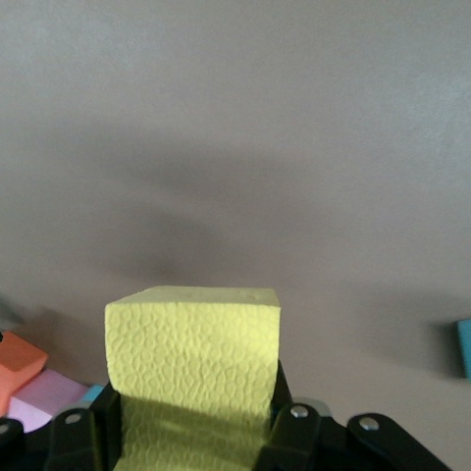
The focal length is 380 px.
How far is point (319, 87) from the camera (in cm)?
30.7
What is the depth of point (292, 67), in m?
0.308
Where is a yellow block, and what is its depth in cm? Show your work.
Location: (191, 352)
Edges: (110, 378), (275, 378)
Size in pixels = 275 - 110 = 165 px
Physical size ≈ 5.5 cm
Depth = focal length × physical size / size in pixels = 380 × 5.5 / 165 = 12.7 cm
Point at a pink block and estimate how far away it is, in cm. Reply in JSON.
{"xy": [50, 392], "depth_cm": 41.5}
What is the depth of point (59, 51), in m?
0.350
